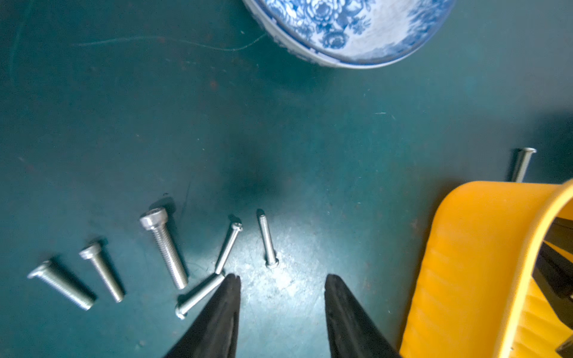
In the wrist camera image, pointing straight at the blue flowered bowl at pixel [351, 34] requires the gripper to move up.
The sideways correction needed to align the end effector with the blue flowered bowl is 4 cm right.
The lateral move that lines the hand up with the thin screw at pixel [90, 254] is 11 cm left.
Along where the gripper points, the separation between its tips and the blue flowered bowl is 8 cm.
